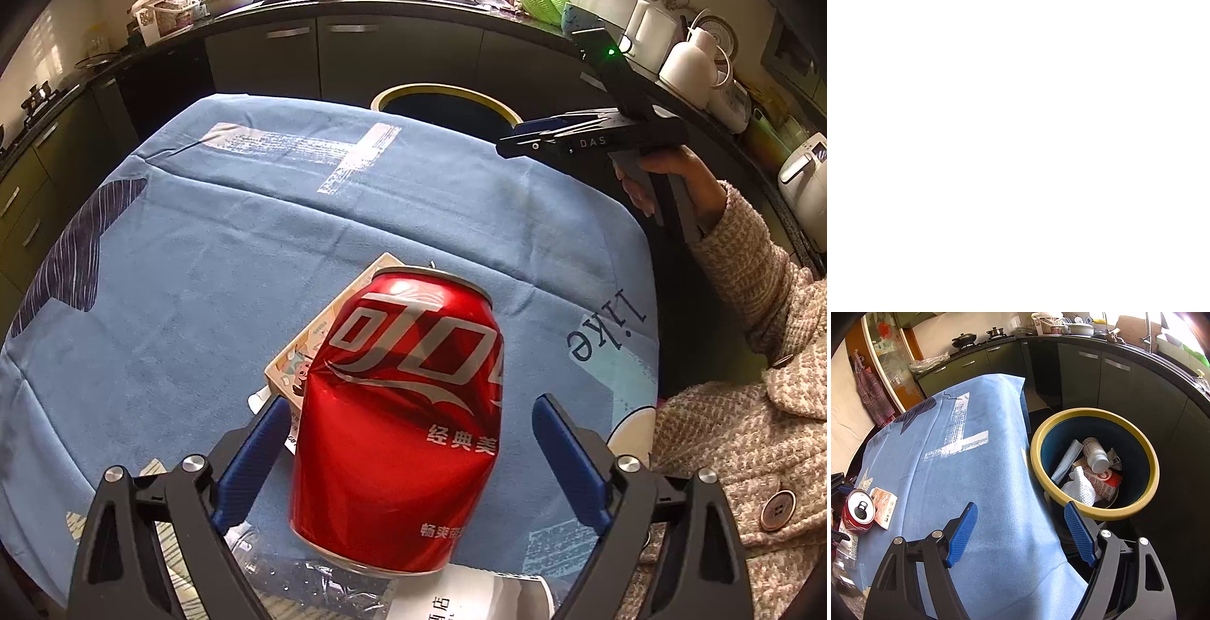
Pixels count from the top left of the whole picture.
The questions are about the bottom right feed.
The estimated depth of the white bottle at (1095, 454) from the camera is 26.5 centimetres.
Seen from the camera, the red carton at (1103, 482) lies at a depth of 25.2 centimetres.
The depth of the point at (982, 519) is 13.1 centimetres.
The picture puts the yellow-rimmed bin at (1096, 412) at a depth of 26.5 centimetres.
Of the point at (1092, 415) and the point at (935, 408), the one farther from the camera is the point at (935, 408).
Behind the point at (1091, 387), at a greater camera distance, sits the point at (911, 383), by 48.6 centimetres.
